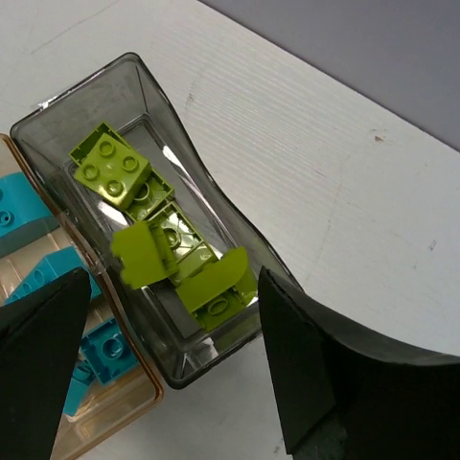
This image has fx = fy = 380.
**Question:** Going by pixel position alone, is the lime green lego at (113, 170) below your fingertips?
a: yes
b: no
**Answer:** b

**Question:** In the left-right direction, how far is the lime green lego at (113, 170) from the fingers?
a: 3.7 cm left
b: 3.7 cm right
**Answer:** a

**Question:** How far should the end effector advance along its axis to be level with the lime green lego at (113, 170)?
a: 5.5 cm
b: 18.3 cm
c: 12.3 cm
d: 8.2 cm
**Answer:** d

